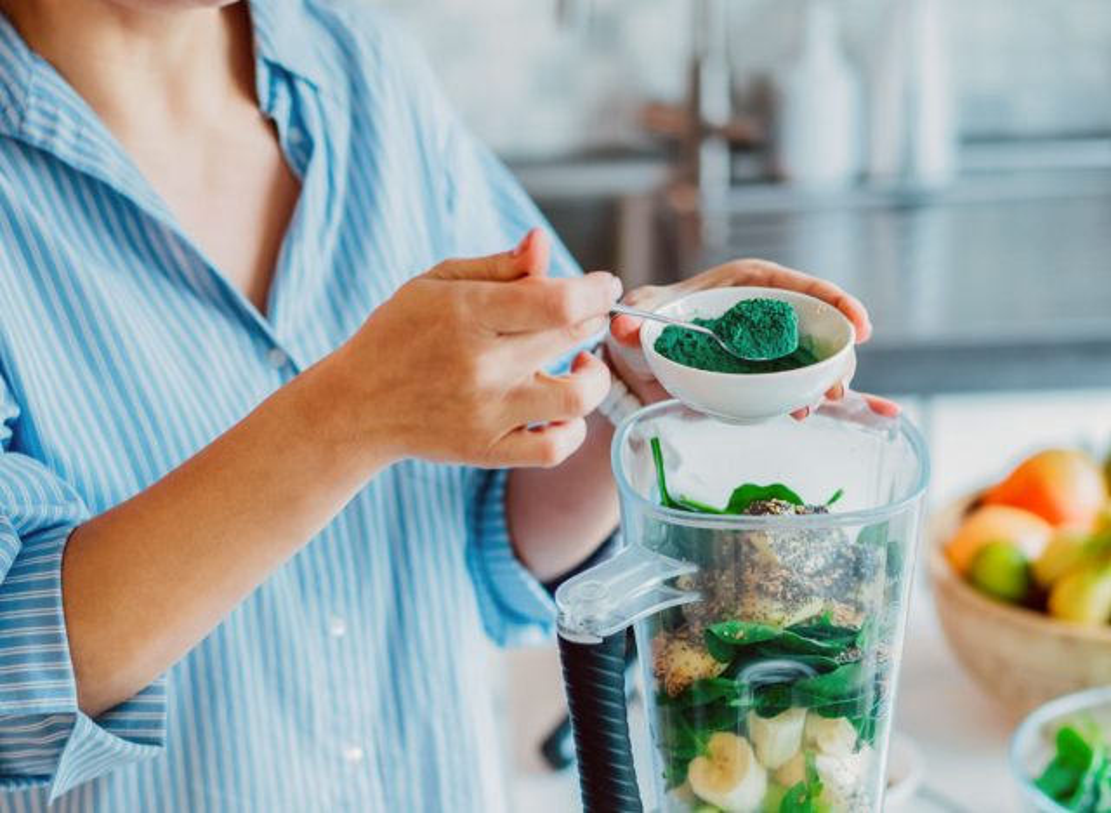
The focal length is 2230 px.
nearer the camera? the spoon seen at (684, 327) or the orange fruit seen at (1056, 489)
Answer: the spoon
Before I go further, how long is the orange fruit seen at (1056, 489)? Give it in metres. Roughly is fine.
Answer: roughly 0.09m
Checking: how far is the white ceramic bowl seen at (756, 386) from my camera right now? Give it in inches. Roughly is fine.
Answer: roughly 43in
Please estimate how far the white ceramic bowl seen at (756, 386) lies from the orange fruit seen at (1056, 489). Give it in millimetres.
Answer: roughly 609mm
